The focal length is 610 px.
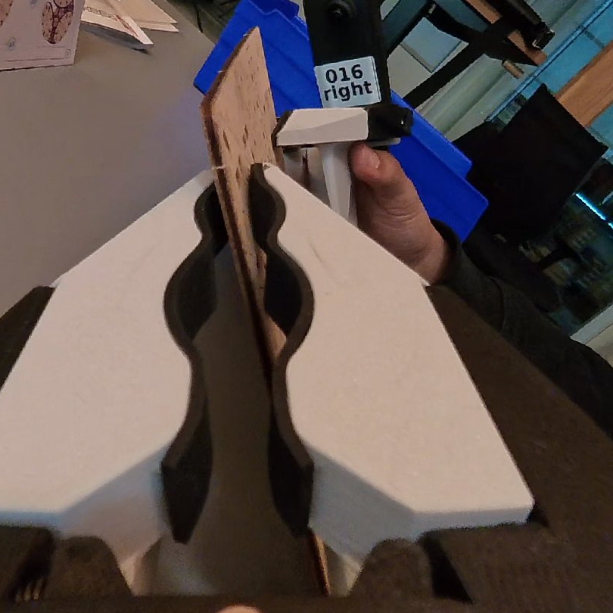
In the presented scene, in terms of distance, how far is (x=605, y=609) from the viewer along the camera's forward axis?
6.4 cm

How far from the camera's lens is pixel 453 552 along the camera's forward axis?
2.62 inches

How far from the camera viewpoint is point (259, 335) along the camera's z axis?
0.138 metres

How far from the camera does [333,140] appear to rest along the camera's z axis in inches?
10.60

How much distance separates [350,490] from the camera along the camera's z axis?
0.072 m

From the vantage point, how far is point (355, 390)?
0.081 metres

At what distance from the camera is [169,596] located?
0.185ft
